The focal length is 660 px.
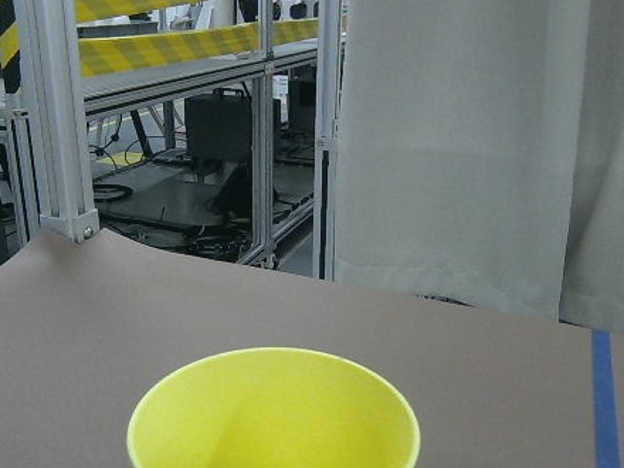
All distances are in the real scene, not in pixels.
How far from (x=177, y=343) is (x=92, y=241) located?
0.756 ft

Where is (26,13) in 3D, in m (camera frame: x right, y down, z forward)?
(-0.246, -0.190, 0.559)

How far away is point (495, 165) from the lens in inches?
28.21

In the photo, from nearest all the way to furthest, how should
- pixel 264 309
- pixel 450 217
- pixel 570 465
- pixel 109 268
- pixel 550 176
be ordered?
1. pixel 570 465
2. pixel 264 309
3. pixel 109 268
4. pixel 550 176
5. pixel 450 217

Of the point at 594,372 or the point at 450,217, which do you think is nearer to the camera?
the point at 594,372

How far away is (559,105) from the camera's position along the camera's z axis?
2.202 ft

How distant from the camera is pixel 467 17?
2.222ft

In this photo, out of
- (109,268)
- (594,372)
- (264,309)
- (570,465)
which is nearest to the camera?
(570,465)

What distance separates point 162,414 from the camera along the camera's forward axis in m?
0.16

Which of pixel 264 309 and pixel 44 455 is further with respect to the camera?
pixel 264 309

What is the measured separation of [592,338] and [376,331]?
0.456ft

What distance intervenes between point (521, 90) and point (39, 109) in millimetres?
471

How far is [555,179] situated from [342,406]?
578mm

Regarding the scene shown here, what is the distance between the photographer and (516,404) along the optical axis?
0.36 meters

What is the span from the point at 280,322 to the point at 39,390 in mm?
159

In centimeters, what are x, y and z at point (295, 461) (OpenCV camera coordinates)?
(-0.5, 6.6, 19.1)

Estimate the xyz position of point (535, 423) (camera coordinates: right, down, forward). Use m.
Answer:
(0.116, 0.099, 0.346)

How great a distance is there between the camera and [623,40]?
0.65m

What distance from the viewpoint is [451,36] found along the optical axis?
0.69 meters

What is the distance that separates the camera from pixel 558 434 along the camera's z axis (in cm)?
33.8

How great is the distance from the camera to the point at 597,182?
0.70 meters

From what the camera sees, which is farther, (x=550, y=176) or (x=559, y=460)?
(x=550, y=176)

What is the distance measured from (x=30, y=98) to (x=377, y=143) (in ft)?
1.20
